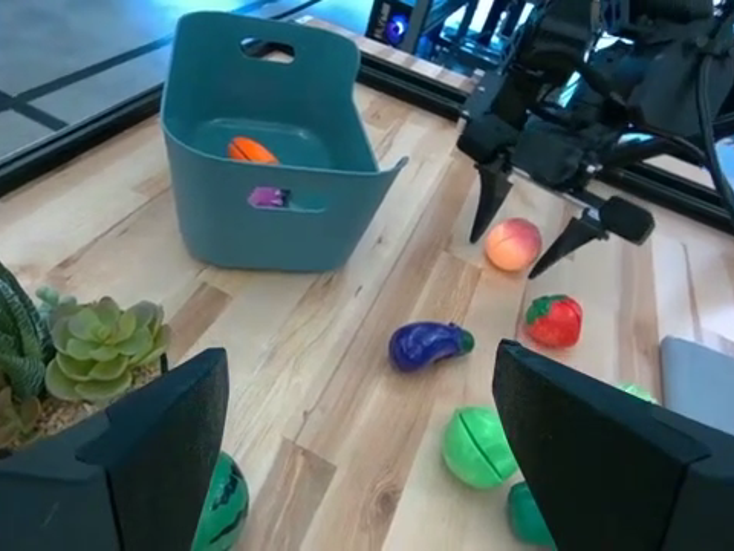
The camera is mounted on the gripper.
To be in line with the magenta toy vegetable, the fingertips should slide 0.076 meters to the right.
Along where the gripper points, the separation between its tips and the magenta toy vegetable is 0.239 meters.
